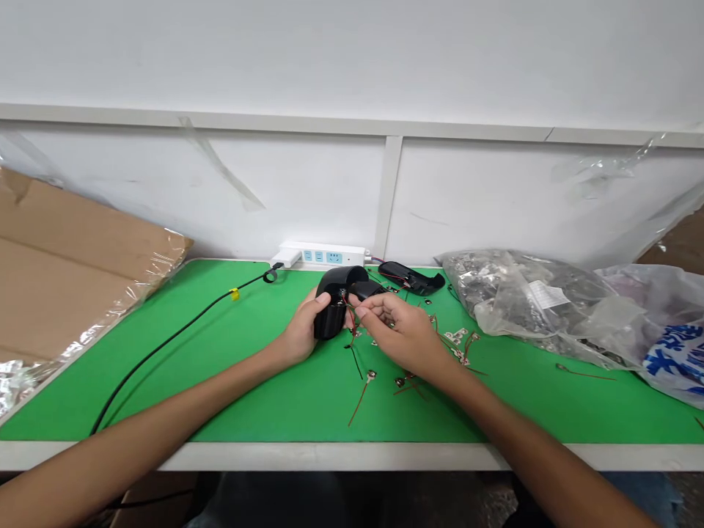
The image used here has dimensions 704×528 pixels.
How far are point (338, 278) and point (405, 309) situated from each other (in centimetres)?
9.5

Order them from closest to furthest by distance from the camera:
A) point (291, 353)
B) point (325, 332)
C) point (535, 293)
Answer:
point (291, 353) → point (325, 332) → point (535, 293)

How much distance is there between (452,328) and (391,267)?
0.19 metres

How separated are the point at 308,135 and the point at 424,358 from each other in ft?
1.38

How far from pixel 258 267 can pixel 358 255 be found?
0.711 ft

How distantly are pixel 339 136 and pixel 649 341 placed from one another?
627 mm

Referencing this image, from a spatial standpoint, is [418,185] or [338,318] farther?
[418,185]

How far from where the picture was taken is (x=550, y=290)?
356mm

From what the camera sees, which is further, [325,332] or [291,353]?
[325,332]

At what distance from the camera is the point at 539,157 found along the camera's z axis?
0.35m

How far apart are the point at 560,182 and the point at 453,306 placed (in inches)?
13.74

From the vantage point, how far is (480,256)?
0.45 metres

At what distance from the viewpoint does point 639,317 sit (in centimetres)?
35.2

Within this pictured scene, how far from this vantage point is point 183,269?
506 millimetres

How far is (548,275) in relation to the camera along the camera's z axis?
1.305 feet

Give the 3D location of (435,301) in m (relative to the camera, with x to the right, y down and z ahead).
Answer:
(0.159, 0.095, 0.427)

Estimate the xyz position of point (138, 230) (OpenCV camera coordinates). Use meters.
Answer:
(-0.357, -0.075, 0.419)

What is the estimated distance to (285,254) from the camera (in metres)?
0.47

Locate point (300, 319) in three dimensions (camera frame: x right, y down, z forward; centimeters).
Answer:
(-5.9, 8.5, 27.5)

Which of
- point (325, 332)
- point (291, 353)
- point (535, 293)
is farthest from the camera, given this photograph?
point (535, 293)

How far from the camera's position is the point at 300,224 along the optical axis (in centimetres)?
48.1

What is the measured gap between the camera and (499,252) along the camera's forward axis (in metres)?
0.46
